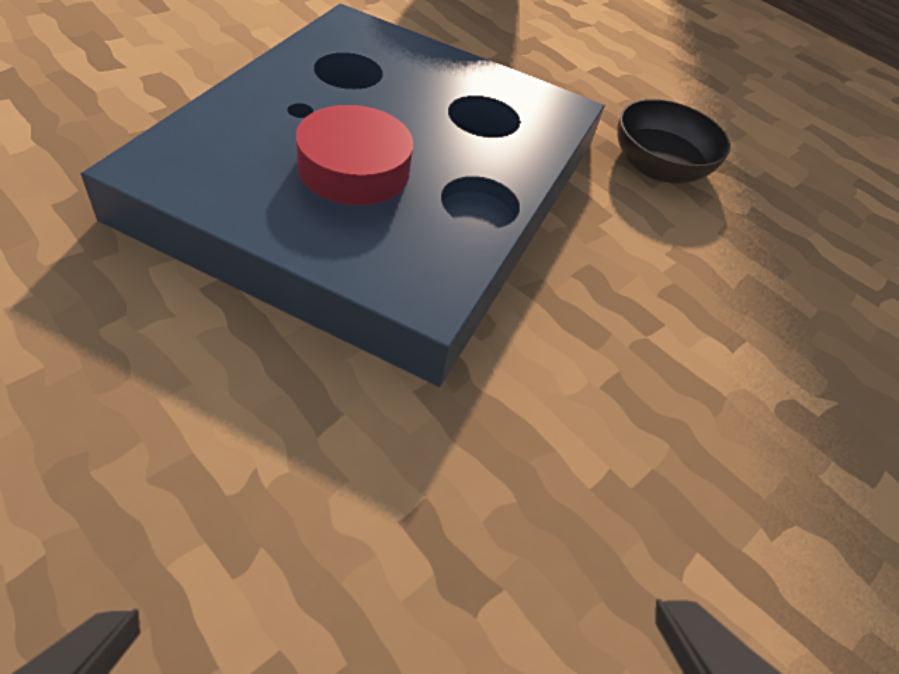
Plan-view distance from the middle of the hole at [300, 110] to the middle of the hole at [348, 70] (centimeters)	4.1
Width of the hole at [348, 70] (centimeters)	3.2
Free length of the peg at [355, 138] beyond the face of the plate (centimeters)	1.4
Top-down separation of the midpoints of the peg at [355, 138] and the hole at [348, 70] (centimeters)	7.4
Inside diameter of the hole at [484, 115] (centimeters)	3.4
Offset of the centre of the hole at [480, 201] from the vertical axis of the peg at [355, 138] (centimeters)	5.3
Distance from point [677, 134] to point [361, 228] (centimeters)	20.0
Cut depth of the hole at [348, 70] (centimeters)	1.8
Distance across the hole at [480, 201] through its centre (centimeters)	3.2
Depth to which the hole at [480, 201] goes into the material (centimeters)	0.8
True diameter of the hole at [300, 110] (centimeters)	1.1
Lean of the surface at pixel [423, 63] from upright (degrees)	90
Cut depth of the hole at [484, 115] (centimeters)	2.0
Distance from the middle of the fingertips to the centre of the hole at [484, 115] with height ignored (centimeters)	23.3
